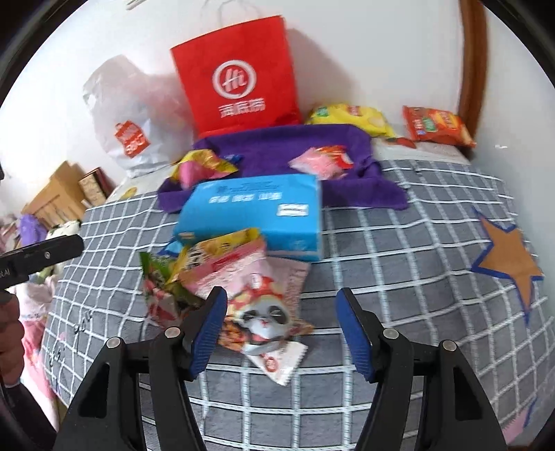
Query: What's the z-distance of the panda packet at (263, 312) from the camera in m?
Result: That's 0.140 m.
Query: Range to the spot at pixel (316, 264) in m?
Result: Roughly 0.222 m.
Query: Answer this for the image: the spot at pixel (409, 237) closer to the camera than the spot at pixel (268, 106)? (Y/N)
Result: Y.
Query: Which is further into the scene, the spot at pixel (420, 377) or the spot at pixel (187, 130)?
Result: The spot at pixel (187, 130), it's more distant.
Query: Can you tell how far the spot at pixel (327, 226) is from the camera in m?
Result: Roughly 0.253 m.
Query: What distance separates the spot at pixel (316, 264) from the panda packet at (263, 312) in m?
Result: Approximately 0.098 m.
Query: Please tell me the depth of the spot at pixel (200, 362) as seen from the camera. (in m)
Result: 0.067 m.
